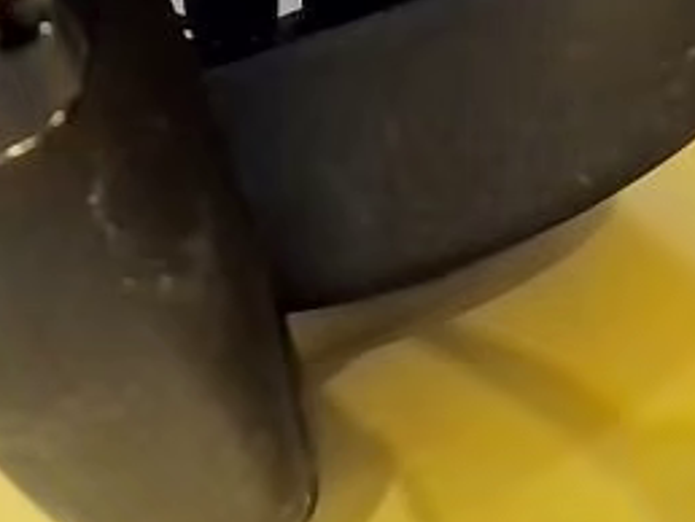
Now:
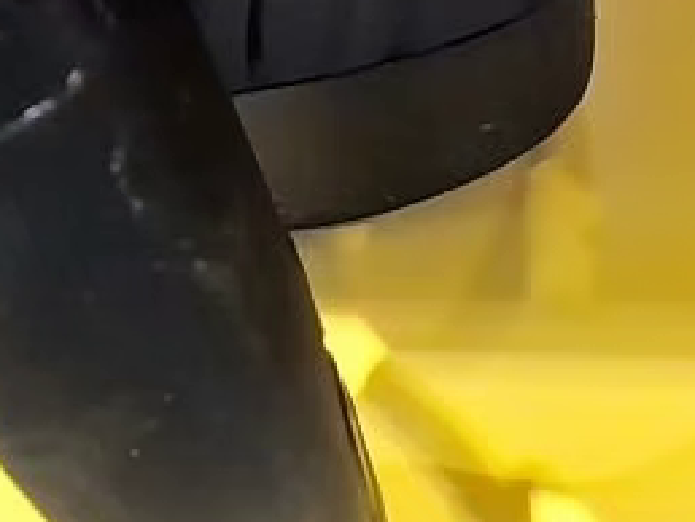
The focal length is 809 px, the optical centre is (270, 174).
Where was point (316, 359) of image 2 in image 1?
on the gripper
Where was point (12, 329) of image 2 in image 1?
on the gripper
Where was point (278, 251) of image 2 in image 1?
on the gripper
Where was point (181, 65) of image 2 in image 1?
on the gripper
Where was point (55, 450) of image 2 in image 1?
on the gripper
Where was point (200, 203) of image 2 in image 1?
on the gripper
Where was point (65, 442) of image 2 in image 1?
on the gripper
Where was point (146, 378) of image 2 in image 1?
on the gripper
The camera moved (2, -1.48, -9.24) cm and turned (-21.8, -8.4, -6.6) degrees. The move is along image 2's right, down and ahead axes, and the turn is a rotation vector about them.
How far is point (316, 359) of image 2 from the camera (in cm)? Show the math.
Match in image 1: it moves with the camera, so can't triangulate
Estimated depth ≈ 7.4 cm
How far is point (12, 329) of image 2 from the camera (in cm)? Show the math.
Match in image 1: it moves with the camera, so can't triangulate
Estimated depth ≈ 6.0 cm
